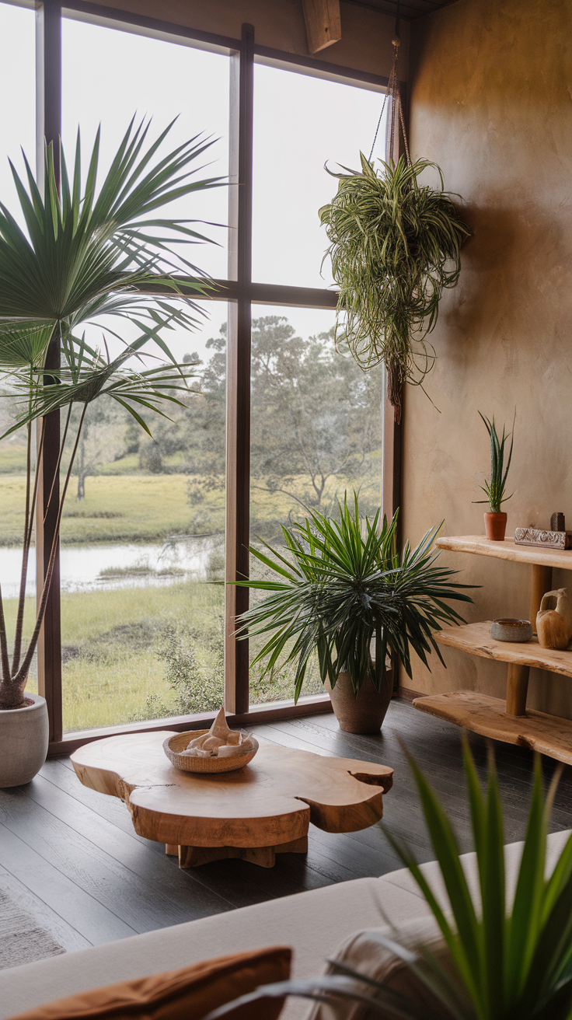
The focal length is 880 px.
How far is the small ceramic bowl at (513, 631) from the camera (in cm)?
383.2
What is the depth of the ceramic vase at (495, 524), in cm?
396.7
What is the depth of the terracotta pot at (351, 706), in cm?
409.8
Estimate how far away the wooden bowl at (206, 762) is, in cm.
281.4
